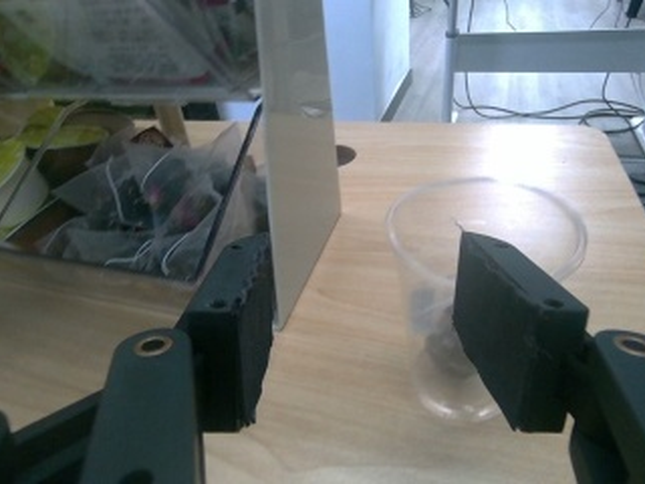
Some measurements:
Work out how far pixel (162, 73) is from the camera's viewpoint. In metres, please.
~0.200 metres
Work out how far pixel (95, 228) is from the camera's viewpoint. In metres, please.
~0.260 metres
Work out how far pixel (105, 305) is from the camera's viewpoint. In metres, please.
~0.286 metres
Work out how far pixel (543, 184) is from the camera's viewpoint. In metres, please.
~0.344 metres
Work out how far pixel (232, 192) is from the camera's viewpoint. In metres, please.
~0.195 metres
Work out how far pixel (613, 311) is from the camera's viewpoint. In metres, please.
~0.237 metres
